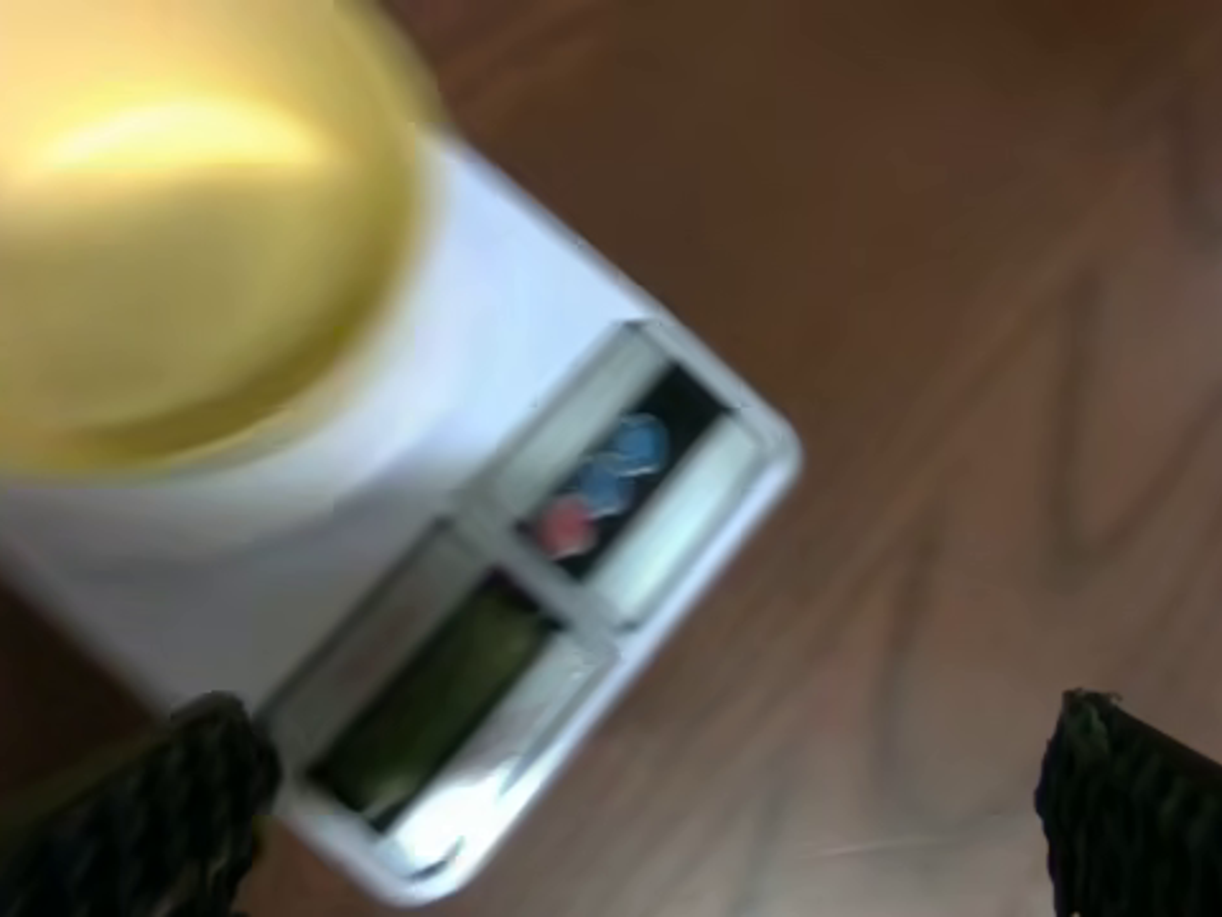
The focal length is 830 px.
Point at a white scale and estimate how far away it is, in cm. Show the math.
Position in the image: (487, 587)
Edge pixels: (162, 708), (571, 237)
Size in the image = √((571 - 162)² + (708 - 237)²) = 624 px
Physical size ≈ 15.4 cm
Depth = focal length · physical size / size in the image = 830 · 15.4 / 624 = 20.5 cm
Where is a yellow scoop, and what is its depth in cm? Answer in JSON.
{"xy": [136, 202], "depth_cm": 19.2}
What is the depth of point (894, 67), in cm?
29.8
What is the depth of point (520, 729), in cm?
20.0
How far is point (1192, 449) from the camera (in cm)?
27.3
